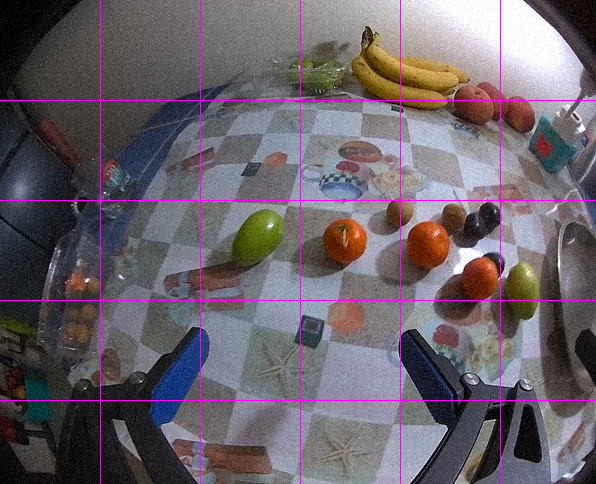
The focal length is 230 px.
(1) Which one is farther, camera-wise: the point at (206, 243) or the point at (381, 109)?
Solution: the point at (381, 109)
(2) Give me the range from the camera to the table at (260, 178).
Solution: about 25.3 cm
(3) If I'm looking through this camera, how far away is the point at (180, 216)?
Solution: about 25.4 cm
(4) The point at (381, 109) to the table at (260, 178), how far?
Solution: about 21.7 cm
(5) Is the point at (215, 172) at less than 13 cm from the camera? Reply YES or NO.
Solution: NO
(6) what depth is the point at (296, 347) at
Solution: about 17.5 cm
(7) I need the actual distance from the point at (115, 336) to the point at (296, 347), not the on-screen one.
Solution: about 23.2 cm
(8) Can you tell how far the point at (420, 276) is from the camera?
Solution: about 18.2 cm
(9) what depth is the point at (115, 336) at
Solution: about 20.5 cm
